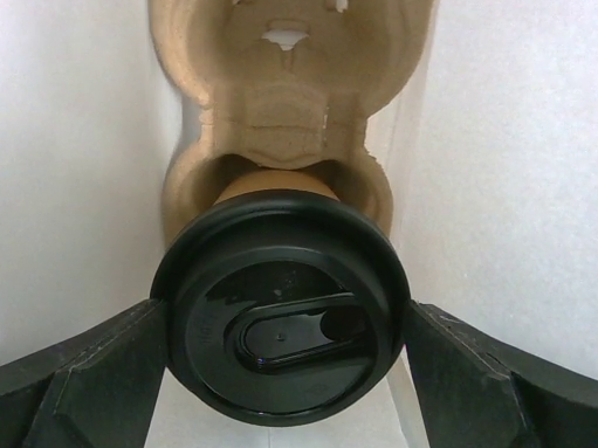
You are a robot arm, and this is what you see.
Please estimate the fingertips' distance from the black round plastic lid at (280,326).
approx. 0.013 metres
